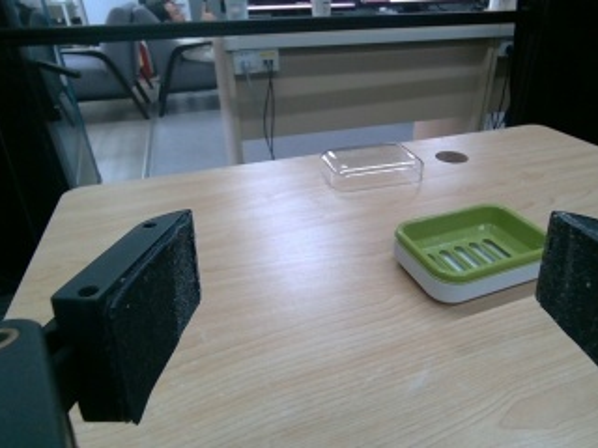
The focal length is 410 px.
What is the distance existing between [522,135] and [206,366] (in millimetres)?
635

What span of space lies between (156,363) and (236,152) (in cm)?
157.5

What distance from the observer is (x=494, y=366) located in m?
0.28

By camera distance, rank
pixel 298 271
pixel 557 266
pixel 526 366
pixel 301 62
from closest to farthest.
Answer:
pixel 557 266 < pixel 526 366 < pixel 298 271 < pixel 301 62

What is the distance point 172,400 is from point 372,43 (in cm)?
146.3

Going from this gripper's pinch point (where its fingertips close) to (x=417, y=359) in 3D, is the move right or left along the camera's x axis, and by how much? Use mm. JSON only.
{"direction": "right", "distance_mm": 69}

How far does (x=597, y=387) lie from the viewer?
259mm

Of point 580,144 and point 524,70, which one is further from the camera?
point 524,70

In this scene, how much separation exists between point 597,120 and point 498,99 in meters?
0.69

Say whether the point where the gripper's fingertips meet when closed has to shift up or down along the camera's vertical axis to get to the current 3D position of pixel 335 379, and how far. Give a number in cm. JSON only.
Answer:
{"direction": "down", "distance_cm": 10.7}

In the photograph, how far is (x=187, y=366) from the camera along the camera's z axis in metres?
0.30

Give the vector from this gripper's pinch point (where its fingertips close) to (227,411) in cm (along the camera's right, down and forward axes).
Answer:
(-6.4, 12.1, 15.8)

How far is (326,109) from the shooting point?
1564mm

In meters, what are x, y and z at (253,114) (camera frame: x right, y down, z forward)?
(-0.170, -0.412, 1.544)

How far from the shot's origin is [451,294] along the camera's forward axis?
0.33 meters

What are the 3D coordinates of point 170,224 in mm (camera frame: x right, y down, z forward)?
(-28, 0, 92)

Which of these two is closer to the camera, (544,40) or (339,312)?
(339,312)

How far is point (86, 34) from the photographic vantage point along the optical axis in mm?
992

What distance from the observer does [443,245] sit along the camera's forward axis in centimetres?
39.0

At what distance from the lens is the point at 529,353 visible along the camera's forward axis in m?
0.29

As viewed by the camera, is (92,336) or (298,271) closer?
(92,336)

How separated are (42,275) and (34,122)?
1.05 meters

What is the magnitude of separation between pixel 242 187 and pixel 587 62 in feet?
3.29

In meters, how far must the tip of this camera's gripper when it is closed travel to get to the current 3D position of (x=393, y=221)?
0.36

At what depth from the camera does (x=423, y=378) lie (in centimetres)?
27.7

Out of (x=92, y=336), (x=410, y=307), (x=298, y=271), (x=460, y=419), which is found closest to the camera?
(x=92, y=336)

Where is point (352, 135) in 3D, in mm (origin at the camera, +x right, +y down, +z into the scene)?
(217, -360, 1634)
